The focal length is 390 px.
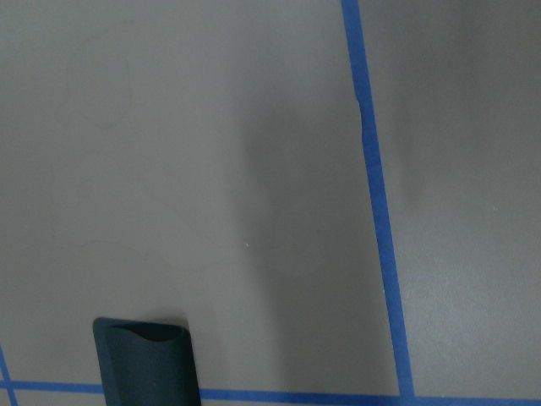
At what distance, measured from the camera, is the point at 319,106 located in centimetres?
25.7

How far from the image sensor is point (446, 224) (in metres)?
0.25

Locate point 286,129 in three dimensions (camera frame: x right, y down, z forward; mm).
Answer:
(11, -49, 267)

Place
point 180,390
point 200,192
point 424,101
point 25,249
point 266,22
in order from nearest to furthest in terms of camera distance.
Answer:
1. point 424,101
2. point 266,22
3. point 200,192
4. point 180,390
5. point 25,249

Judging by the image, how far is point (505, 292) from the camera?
244mm

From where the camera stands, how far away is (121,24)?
290mm

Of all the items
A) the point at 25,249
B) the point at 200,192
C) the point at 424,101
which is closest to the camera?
the point at 424,101

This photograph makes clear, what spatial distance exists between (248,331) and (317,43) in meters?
0.22

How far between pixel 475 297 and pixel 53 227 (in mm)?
343

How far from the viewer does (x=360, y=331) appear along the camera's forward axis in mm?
278

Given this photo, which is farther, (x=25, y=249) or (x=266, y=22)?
(x=25, y=249)

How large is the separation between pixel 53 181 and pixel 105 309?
12.2 centimetres

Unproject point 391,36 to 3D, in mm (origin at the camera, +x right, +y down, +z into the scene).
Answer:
(73, -100, 236)

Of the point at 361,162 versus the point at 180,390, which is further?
the point at 180,390

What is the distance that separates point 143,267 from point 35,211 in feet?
0.39

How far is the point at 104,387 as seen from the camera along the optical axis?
365mm

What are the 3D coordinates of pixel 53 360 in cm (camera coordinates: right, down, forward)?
(-21.3, 15.6, 38.1)

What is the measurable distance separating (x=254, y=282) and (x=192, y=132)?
12.2 cm

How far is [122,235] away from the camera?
327mm

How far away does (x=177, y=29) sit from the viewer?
10.91 inches

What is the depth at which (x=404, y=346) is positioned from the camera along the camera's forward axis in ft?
0.89

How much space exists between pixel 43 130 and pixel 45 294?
154 millimetres

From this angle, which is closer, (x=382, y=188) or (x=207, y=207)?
(x=382, y=188)
